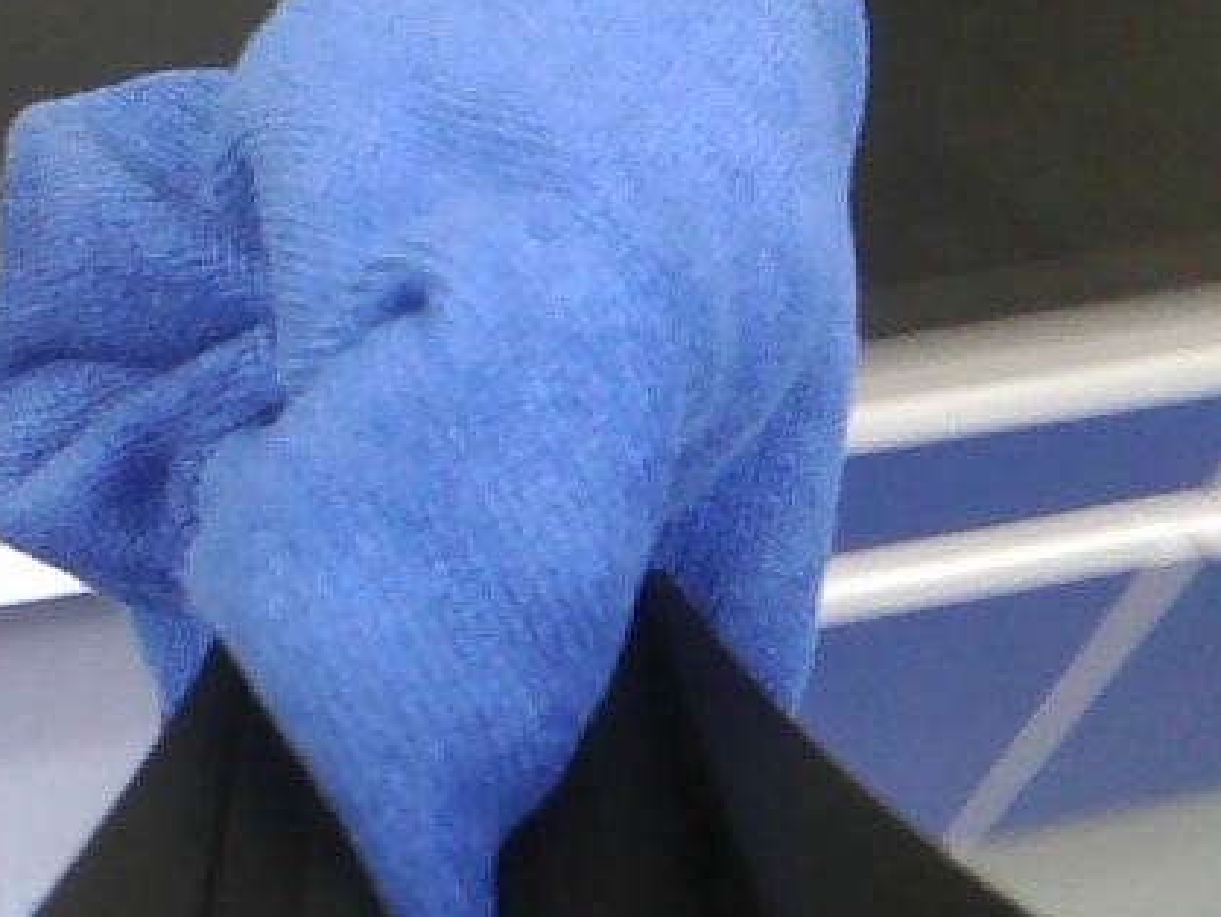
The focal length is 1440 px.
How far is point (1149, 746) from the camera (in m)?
0.97
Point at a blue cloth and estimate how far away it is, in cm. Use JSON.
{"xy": [404, 328], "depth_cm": 9.3}
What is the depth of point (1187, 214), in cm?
48.7
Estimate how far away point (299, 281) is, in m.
0.10
